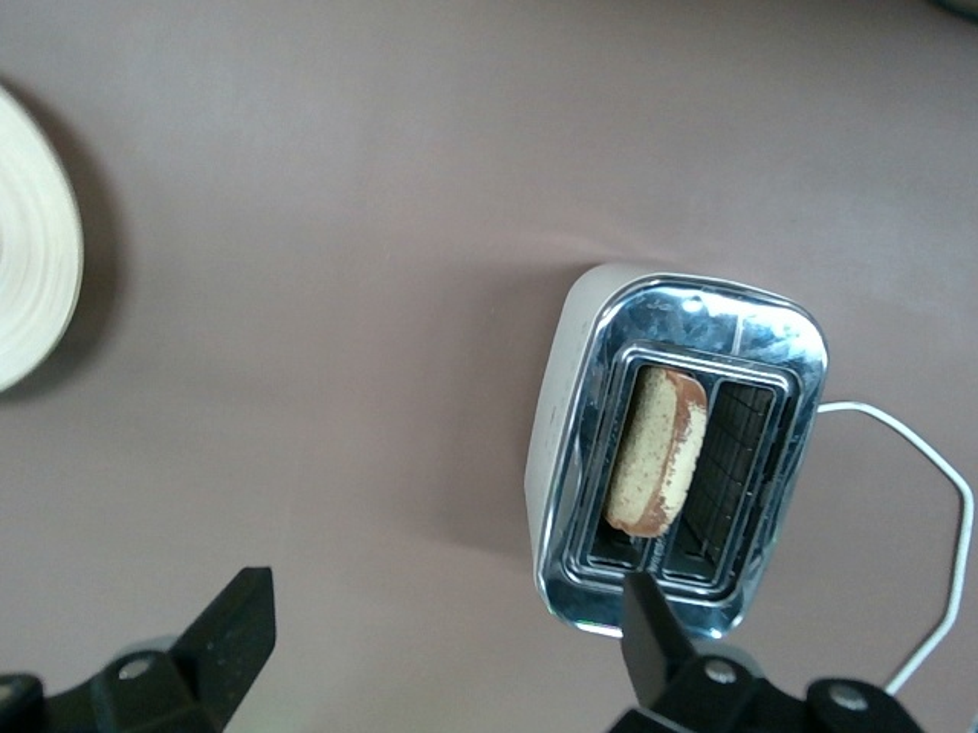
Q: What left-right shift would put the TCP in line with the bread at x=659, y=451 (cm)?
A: Close to 10.8 centimeters right.
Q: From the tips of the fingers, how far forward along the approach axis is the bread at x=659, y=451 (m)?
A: 0.176 meters from the fingertips.
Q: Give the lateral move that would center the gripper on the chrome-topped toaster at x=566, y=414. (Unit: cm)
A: Estimate: 5.9 centimeters right.
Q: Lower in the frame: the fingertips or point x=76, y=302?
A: In the frame, the fingertips appear lower than point x=76, y=302.
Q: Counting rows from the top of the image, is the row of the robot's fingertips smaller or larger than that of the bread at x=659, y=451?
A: The row number is larger for the robot's fingertips.
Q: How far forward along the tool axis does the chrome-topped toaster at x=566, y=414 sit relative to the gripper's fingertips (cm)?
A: Looks like 21.3 centimeters.
